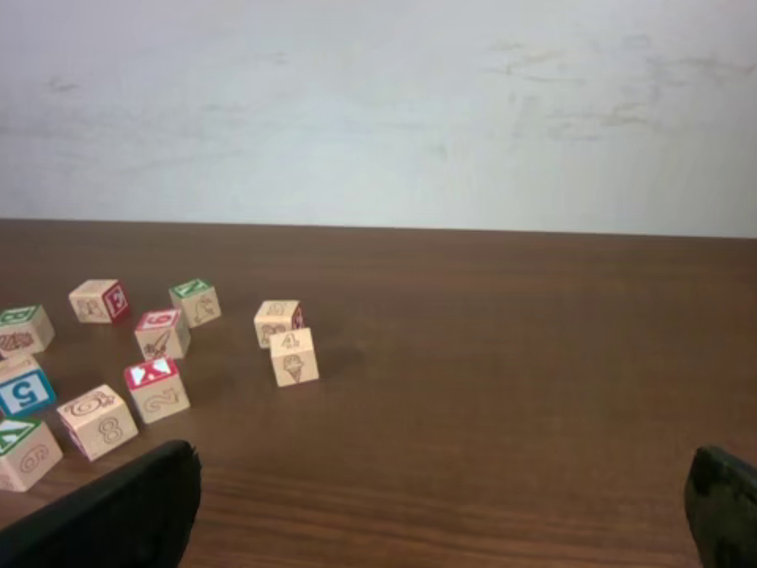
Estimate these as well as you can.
how far away is the blue-printed cube @ (x=14, y=377) from the camera in this shot
The z-distance from the camera to the blue-printed cube @ (x=14, y=377) is 35.2 cm.

Where's the pale block @ (x=95, y=415) relative to the claw, left or right?
For alignment with the pale block @ (x=95, y=415), the direction of travel is left.

How far apart are the fingertips and the pale outlined cube @ (x=11, y=455)?
From the end effector fingertips to the pale outlined cube @ (x=11, y=455) it is 32.5 cm.

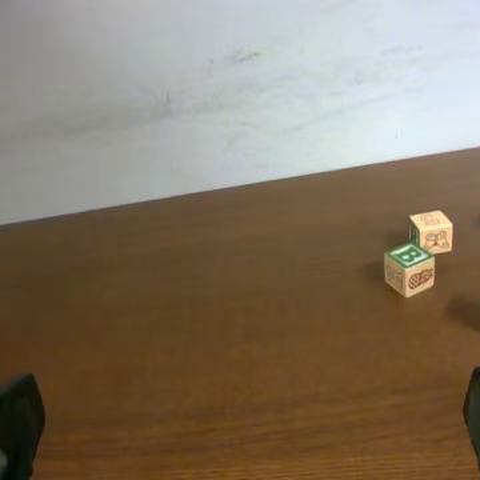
how far away is the pale outlined cube @ (x=408, y=262) from the camera in this shot
The z-distance from the camera to the pale outlined cube @ (x=408, y=262) is 35.9 cm.

Where's the pale outlined cube @ (x=408, y=262) relative to the claw, left or right?
For alignment with the pale outlined cube @ (x=408, y=262), the direction of travel is right.

